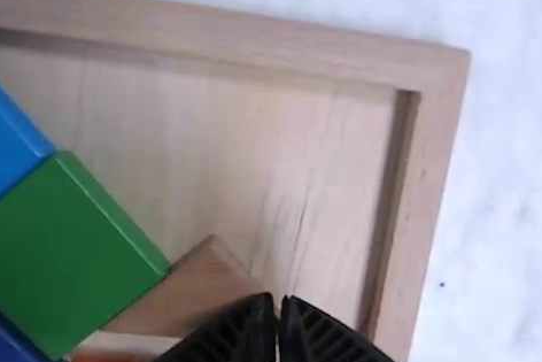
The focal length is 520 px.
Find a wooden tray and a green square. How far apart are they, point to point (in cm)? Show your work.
Wooden tray: pixel (293, 140), depth ≈ 11.8 cm
Green square: pixel (57, 257), depth ≈ 11.3 cm
Offset in the image plane ≈ 5.7 cm
Depth offset = 11.8 − 11.3 = 0.5 cm
Distance = √(offset in the image plane² + depth offset²) = √(5.7² + 0.5²) = 5.7 cm
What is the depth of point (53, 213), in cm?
11.0
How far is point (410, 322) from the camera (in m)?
0.125
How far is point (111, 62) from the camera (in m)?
0.111
